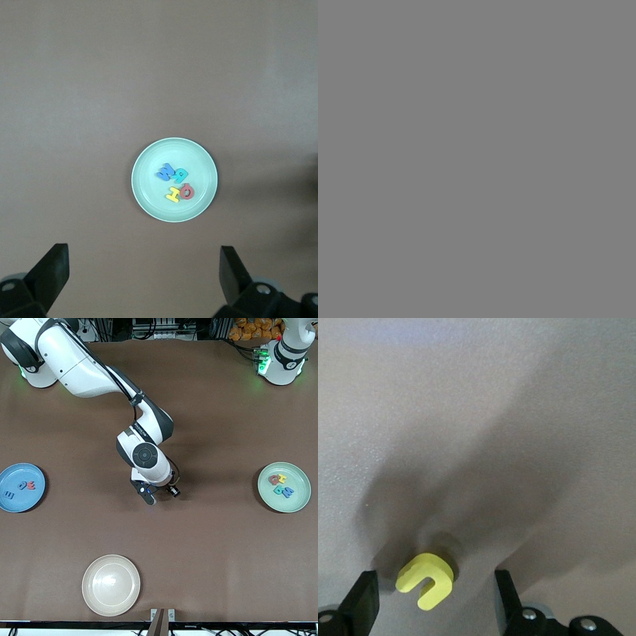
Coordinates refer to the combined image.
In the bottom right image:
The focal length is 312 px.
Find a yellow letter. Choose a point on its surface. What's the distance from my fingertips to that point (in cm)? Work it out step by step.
Where the fingertips would meet: pixel (435, 582), depth ≈ 16.4 cm
Yellow letter: pixel (424, 579), depth ≈ 15.7 cm
Ahead = object depth - fingertip depth = 15.7 - 16.4 = -0.7 cm
Right of the fingertips ≈ -0.5 cm
Down from the fingertips ≈ -0.4 cm
Straight-line distance = √(ahead² + right² + down²) = √((-0.7)² + (-0.5)² + (-0.4)²) = 0.9 cm
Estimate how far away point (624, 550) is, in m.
0.145
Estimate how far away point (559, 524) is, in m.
0.143
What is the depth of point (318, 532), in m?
0.153
